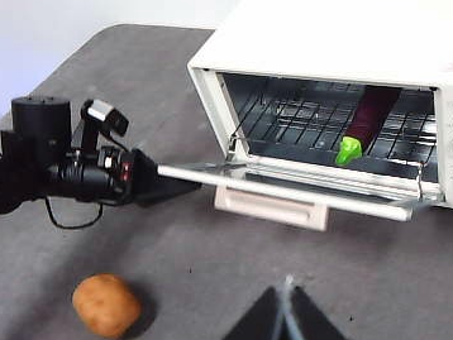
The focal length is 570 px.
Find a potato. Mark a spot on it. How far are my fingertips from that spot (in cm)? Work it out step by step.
Where the fingertips would meet: pixel (290, 326), depth ≈ 12.3 cm
Potato: pixel (105, 305), depth ≈ 63.1 cm
Forward = object depth − fingertip depth = 63.1 − 12.3 = 50.8 cm
Right of the fingertips ≈ -20.0 cm
Down from the fingertips ≈ 9.8 cm
Straight-line distance = √(forward² + right² + down²) = √(50.8² + (-20.0)² + 9.8²) = 55.5 cm
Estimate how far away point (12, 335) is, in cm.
69.6
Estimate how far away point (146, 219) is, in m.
0.786
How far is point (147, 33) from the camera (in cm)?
117.1
